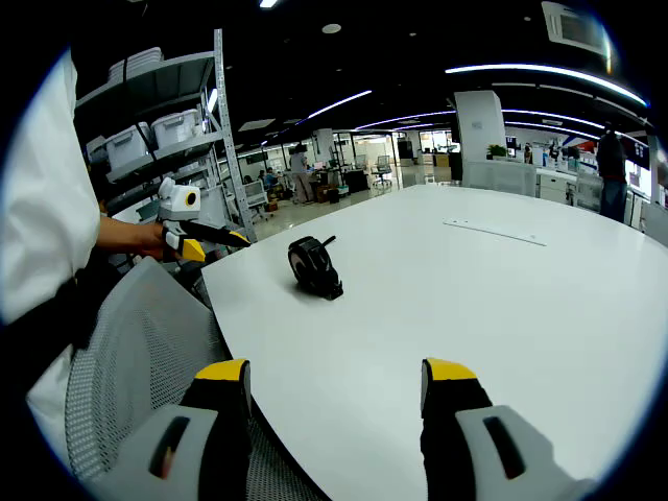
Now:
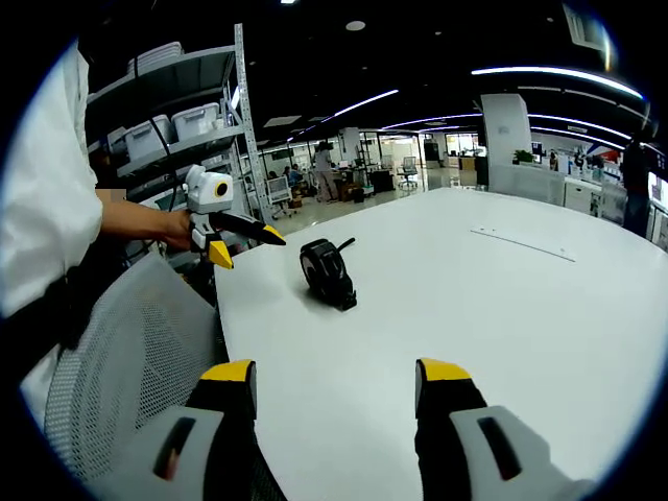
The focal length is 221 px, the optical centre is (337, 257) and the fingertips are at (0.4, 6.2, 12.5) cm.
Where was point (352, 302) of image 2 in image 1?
[339, 291]
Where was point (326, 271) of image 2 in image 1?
[314, 265]
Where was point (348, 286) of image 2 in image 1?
[334, 278]
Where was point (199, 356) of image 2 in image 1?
[201, 354]
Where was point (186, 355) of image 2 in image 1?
[188, 354]
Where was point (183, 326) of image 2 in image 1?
[181, 326]
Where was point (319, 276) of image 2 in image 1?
[308, 270]
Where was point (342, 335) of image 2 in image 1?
[333, 328]
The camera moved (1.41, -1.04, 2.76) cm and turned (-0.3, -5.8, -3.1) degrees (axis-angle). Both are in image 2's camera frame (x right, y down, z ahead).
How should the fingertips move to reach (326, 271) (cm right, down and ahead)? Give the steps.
In image 1: (314, 265)
Lens distortion: small
Without the rotation = (314, 265) rotated by (0.3, 5.8, 3.1) degrees = (336, 263)
Parallax in x = 336 - 326 = 10 px
Pixels from centre = 336 - 337 = -1 px
Depth = (focal length * move right - pixels from centre * move ahead) / parallax = (221 * 1.41 - (-1) * 2.76) / 10 = (311.61 - (-2.76)) / 10 = 314.37 / 10 = 31.4 cm
Right of the camera ~ -1.7 cm
Down from the camera ~ 2.1 cm
From the fingertips = (right, down, depth) - fingertips = (-1.7, 2.1, 31.4) - (0.4, 6.2, 12.5) = (-2.1, -4.1, 18.9) cm
Between the fingers? no
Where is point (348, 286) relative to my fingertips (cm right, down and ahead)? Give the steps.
In image 1: (334, 278)
Lens distortion: small
Without the rotation = (334, 278) rotated by (0.3, 5.8, 3.1) degrees = (355, 277)
Parallax in y = 277 - 286 = -9 px, too small to triangulate
Depth ~ 31.8 cm
Right of the camera ~ 1.5 cm
Down from the camera ~ 4.3 cm
From the fingertips = (right, down, depth) - fingertips = (1.5, 4.3, 31.8) - (0.4, 6.2, 12.5) = (1.1, -1.9, 19.3) cm
Between the fingers? no
